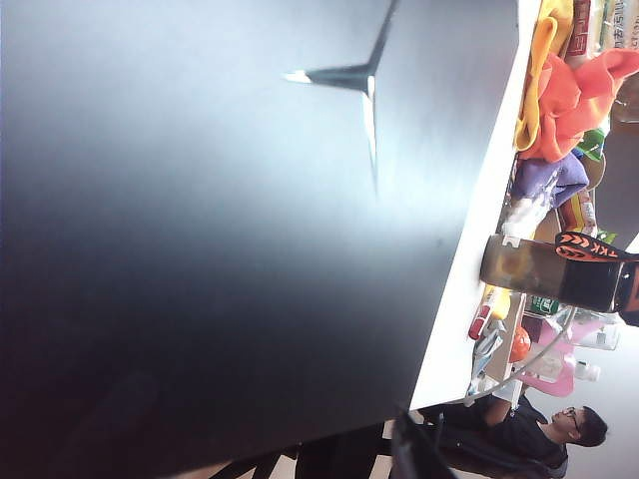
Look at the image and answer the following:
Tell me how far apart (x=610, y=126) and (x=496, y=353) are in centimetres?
46.9

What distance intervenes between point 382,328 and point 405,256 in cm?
3.2

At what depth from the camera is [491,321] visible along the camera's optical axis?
2.374 ft

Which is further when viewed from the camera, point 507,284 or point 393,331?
point 507,284

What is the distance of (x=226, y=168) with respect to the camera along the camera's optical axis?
0.084 metres

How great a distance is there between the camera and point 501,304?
2.385 ft

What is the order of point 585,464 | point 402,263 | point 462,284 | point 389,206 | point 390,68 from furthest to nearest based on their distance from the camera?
1. point 585,464
2. point 462,284
3. point 402,263
4. point 389,206
5. point 390,68

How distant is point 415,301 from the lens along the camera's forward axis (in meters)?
0.227

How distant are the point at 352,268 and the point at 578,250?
50.1 centimetres

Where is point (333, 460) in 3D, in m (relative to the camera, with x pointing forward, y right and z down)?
(1.300, 0.017, 0.628)

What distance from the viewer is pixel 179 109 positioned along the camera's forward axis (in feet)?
0.236

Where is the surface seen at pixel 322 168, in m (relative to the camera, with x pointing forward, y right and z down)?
(0.112, -0.001, -0.018)

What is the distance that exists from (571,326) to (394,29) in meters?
1.053

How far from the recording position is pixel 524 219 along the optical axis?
69.3cm

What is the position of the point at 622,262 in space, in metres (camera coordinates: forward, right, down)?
(0.539, 0.349, 0.026)

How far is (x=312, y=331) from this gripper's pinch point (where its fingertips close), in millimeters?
38

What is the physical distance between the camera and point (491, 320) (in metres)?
0.721

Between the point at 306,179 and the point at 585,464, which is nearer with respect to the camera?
the point at 306,179

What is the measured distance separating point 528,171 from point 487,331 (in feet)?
0.875

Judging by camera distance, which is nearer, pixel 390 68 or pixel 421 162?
pixel 390 68

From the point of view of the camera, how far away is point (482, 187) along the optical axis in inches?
19.00

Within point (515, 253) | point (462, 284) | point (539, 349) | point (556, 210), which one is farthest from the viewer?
point (539, 349)

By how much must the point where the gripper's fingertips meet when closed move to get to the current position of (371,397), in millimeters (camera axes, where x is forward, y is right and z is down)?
(104, 28, 31)

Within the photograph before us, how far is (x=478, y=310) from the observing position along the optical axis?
2.226ft

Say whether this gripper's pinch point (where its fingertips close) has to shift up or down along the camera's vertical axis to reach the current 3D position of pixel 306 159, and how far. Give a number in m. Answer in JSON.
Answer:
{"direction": "up", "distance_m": 0.057}

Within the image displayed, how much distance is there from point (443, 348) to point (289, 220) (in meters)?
0.417
